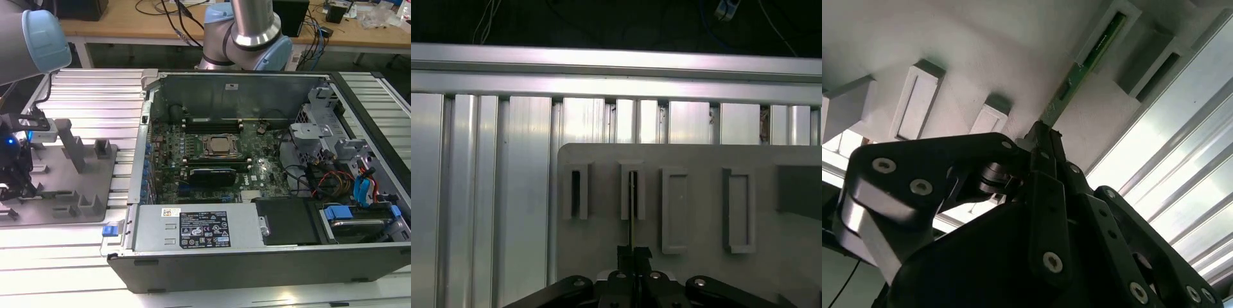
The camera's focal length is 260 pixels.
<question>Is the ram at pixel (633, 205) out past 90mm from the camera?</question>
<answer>yes</answer>
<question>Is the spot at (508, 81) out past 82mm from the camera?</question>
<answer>yes</answer>
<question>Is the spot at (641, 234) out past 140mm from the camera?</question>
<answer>yes</answer>
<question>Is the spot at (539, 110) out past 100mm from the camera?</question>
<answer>yes</answer>
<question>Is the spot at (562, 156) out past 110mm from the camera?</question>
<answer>yes</answer>
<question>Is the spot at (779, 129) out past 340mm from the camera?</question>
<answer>no</answer>
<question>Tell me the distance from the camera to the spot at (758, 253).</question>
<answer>approx. 183mm</answer>
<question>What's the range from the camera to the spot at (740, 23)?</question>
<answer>approx. 1042mm</answer>
